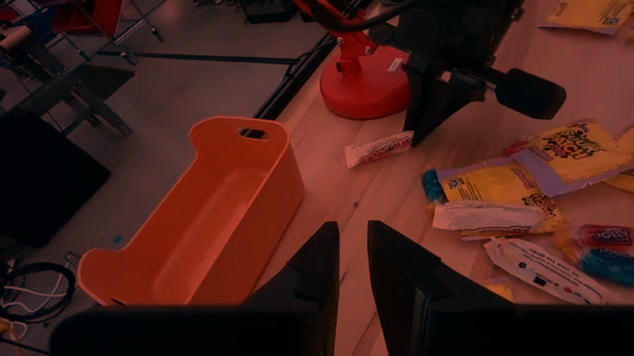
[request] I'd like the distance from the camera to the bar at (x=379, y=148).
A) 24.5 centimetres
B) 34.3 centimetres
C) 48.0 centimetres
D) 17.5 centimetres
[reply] B)
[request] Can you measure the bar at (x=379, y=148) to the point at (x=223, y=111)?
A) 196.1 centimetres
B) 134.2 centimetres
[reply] A)
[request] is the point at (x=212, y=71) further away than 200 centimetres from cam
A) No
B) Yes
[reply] B)
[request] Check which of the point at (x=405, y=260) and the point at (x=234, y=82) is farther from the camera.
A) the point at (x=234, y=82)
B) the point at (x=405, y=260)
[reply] A)
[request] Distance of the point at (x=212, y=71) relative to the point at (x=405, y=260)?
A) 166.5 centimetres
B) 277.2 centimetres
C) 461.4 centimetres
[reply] B)
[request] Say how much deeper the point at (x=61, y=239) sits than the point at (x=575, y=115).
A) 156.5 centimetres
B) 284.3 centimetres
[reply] A)
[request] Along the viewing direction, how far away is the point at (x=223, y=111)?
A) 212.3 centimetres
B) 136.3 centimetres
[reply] A)
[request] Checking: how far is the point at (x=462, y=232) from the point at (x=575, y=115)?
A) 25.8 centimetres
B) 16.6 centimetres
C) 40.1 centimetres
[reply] B)
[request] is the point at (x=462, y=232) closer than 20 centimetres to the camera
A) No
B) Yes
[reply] A)
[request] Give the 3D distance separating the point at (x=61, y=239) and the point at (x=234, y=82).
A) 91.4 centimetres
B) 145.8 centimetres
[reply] B)
